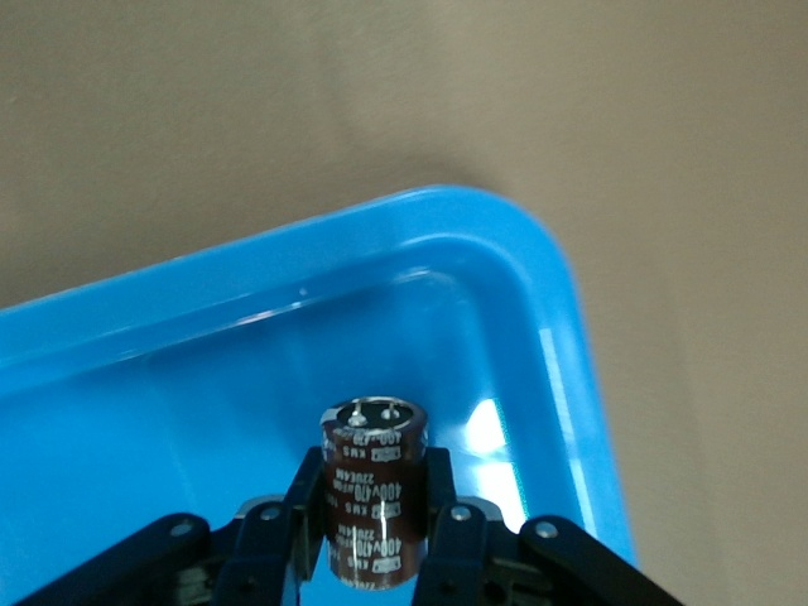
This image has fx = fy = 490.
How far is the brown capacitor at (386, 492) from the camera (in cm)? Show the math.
True span ≈ 2.8 cm
Opposite edges: (326, 494), (426, 492)
Span in pixels = √((426 - 326)² + (494 - 492)²) = 100 px
Depth = focal length × true span / span in pixels = 490 × 2.8 / 100 = 13.7 cm
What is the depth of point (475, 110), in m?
0.153
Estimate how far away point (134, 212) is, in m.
0.153
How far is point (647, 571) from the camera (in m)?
0.183
